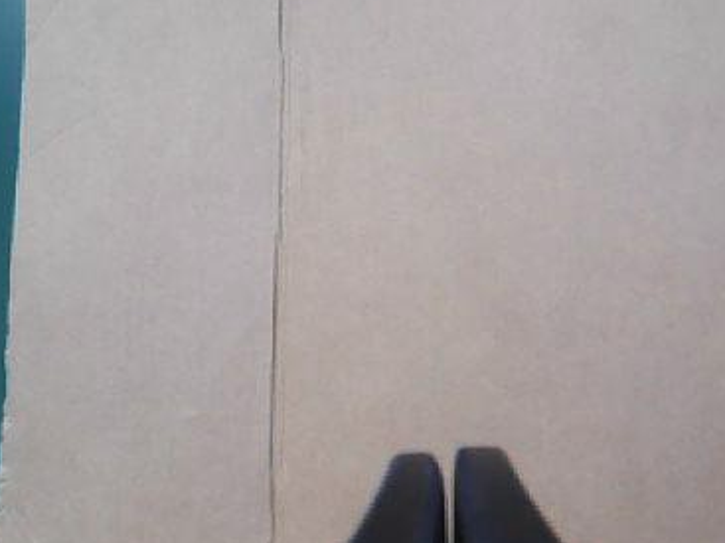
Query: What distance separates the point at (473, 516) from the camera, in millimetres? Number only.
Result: 97
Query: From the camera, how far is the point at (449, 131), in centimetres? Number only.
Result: 30.7
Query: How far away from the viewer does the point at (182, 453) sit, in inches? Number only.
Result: 13.8
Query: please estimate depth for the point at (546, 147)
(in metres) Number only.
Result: 0.289
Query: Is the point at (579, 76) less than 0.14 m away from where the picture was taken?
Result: no
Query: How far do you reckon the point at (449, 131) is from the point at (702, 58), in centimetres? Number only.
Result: 8.0
